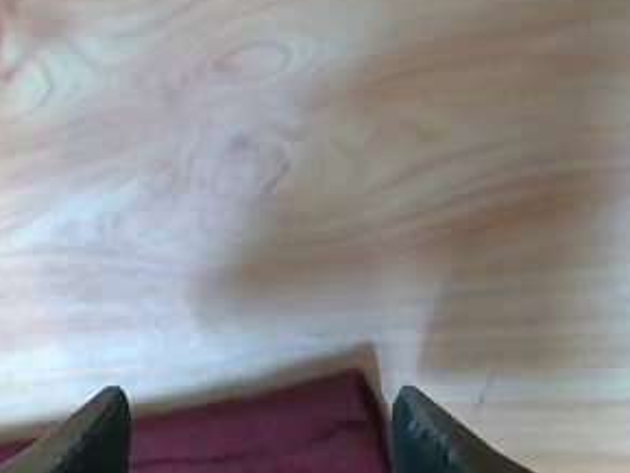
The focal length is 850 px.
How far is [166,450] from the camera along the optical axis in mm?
178

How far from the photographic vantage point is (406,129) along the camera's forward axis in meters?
0.142

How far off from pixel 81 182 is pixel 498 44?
0.079m

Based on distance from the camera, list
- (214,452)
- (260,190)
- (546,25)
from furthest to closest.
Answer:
(214,452) → (260,190) → (546,25)

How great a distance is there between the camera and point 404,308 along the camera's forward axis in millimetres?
153

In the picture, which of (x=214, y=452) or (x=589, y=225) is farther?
(x=214, y=452)

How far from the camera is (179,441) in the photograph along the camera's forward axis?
0.177 m

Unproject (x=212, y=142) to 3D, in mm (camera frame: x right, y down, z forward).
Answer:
(-18, -16, 150)

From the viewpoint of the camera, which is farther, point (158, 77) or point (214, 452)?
point (214, 452)

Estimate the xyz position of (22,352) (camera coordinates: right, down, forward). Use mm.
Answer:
(-63, 25, 178)

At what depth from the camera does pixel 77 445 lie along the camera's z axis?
110 mm

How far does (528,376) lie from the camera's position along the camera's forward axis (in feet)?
0.499

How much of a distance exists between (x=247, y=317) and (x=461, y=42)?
64 mm

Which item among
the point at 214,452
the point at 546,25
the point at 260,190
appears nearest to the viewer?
the point at 546,25

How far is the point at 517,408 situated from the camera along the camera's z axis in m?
0.155

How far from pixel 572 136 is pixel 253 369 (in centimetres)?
7.3

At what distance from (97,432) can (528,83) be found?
0.084 m

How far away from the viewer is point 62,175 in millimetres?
160

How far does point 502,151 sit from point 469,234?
0.60 inches

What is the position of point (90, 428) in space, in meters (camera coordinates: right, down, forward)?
(-0.032, 0.027, 0.117)

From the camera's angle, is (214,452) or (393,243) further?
(214,452)

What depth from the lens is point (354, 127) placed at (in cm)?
14.4

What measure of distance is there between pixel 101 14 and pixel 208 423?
3.27 inches
